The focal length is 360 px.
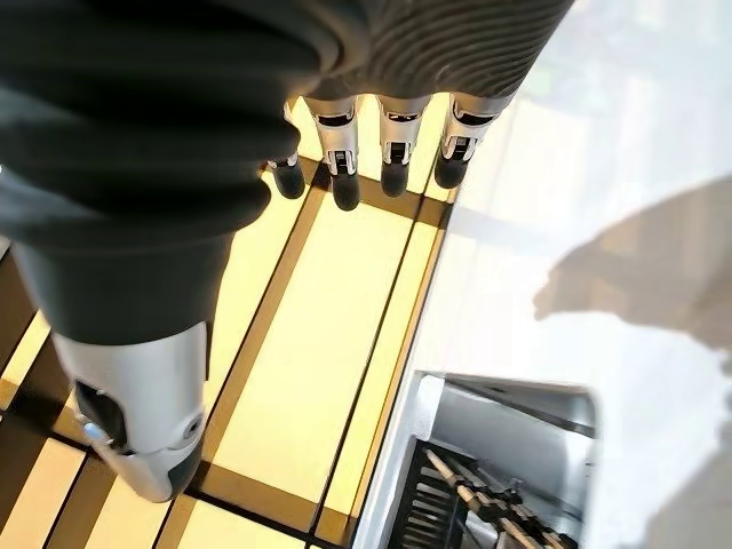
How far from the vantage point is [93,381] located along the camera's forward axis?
0.07m

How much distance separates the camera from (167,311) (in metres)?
0.06

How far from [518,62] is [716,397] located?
19.7 centimetres

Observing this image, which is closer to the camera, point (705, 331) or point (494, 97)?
point (494, 97)

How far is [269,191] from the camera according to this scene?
0.07m

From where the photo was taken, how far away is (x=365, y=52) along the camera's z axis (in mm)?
64

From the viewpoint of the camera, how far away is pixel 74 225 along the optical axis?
0.160 feet

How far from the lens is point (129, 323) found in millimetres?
62

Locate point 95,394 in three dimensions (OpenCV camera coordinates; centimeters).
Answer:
(-4.8, 1.9, 6.9)

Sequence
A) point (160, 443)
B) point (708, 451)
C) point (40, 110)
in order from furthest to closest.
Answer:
1. point (708, 451)
2. point (160, 443)
3. point (40, 110)

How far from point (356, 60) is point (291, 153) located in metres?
0.02

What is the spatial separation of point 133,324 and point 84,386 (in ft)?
0.06

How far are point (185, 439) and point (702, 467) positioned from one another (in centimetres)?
23.1

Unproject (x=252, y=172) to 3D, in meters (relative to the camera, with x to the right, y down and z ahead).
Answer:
(-0.016, -0.020, 0.060)

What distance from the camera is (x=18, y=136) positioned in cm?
4.4

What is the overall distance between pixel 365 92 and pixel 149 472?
10.2cm

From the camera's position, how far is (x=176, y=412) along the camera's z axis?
0.251 feet

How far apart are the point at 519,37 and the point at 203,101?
0.214 ft

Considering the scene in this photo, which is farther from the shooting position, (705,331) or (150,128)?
(705,331)

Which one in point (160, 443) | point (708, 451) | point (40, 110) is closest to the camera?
point (40, 110)

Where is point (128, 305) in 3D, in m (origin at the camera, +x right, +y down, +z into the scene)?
(-0.036, 0.002, 0.060)

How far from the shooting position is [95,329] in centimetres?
6.1

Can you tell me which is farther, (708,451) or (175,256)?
(708,451)
